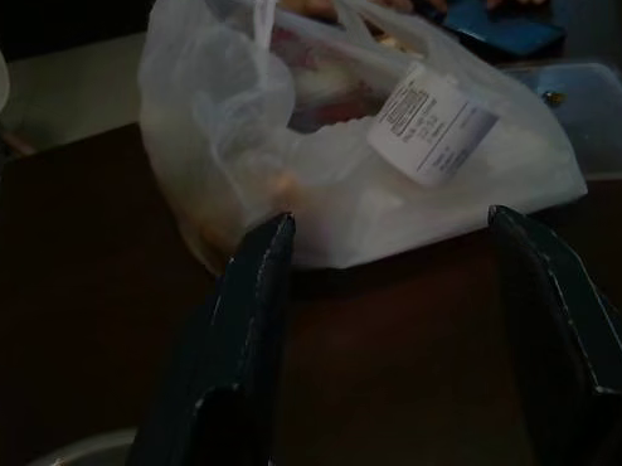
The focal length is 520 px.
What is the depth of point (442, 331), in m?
0.283
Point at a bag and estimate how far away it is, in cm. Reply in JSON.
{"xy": [224, 56], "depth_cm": 30.9}
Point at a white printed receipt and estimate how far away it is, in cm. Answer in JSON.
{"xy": [428, 126], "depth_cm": 27.3}
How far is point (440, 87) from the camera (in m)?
0.272
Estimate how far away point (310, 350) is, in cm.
28.3
